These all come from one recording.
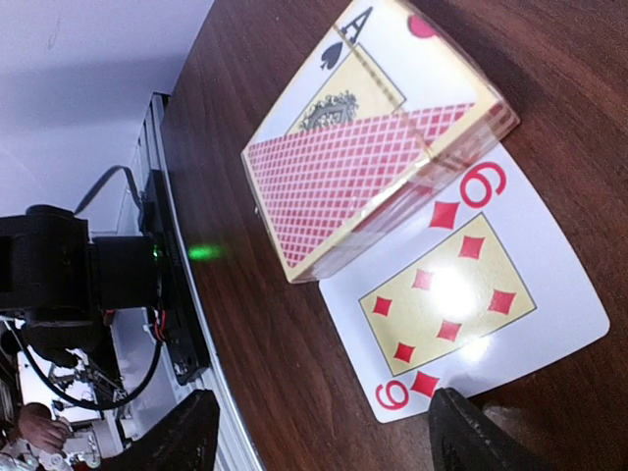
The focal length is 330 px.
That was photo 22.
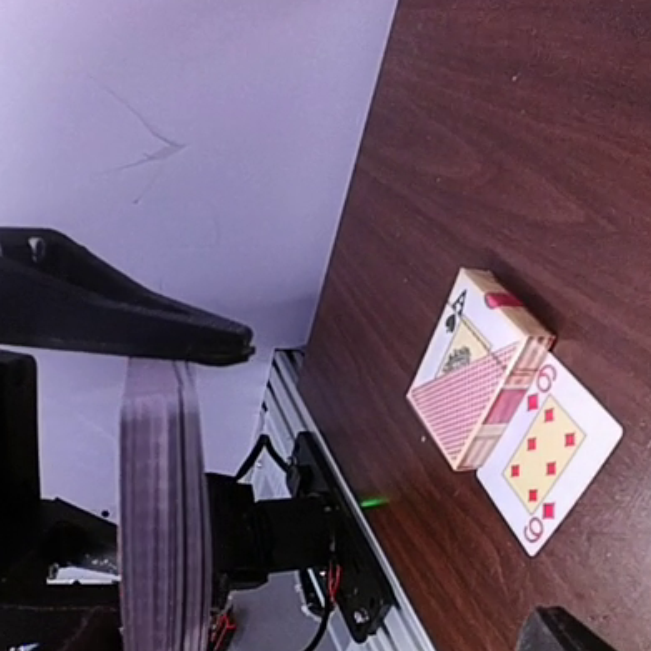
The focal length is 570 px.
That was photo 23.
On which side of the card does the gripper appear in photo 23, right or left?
left
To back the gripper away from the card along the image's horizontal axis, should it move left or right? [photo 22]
left
